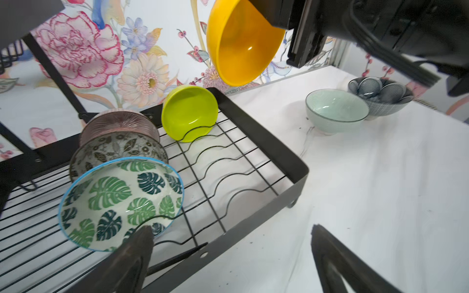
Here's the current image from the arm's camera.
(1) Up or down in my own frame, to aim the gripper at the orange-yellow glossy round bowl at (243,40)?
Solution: up
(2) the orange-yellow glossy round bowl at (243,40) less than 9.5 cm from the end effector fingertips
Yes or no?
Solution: no
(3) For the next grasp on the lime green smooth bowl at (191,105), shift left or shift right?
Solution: left
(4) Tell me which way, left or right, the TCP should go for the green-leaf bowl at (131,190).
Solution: left
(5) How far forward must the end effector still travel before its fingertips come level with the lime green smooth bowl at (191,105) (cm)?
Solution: approximately 28.3 cm
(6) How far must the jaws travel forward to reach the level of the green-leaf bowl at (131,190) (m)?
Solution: approximately 0.119 m
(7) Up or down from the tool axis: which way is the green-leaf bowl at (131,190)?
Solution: down
